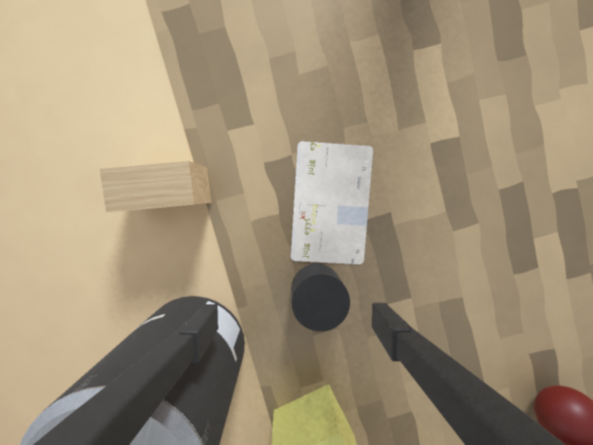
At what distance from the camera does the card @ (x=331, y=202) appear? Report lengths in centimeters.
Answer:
around 21.3 cm
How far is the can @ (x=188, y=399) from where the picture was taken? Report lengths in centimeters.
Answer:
around 12.2 cm
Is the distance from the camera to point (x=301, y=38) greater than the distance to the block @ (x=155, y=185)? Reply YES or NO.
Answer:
YES
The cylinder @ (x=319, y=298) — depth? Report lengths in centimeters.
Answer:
around 19.0 cm
